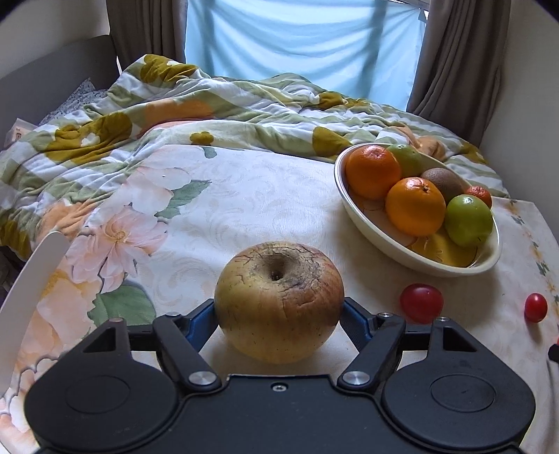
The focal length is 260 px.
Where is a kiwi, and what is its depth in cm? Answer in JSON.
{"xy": [443, 178], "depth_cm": 23.0}
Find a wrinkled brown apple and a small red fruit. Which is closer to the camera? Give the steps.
Wrinkled brown apple: at (278, 293), depth ~ 11.1 cm
Small red fruit: at (422, 301), depth ~ 16.3 cm
Depths: 11.1 < 16.3
Closer to the camera: wrinkled brown apple
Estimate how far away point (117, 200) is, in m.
0.231
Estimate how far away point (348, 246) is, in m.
0.216
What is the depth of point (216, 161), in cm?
28.9
